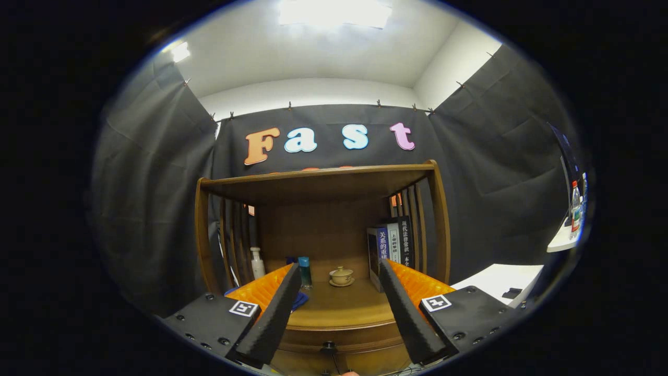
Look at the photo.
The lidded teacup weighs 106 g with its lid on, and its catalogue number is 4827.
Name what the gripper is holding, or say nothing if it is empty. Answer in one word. Nothing
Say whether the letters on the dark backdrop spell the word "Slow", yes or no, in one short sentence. No, they spell "Fast".
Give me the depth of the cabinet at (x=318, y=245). 678 millimetres or so.
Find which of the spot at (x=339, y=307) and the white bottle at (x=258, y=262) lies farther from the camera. the white bottle
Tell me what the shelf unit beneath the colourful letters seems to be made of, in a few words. Brown wood
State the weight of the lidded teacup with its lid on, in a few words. 106 g
